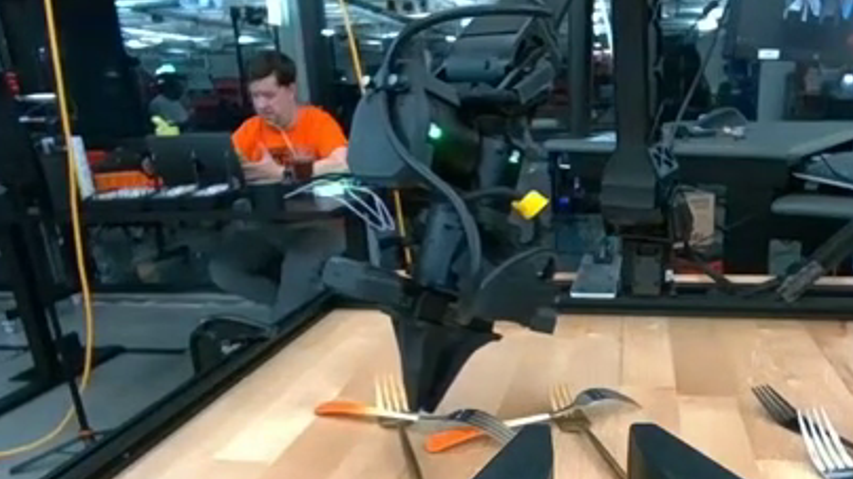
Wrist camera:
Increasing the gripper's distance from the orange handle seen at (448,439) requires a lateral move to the right.
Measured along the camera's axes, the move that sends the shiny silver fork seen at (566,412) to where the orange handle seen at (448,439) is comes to 8.7 centimetres left, 1.6 centimetres down and 3.0 centimetres back.
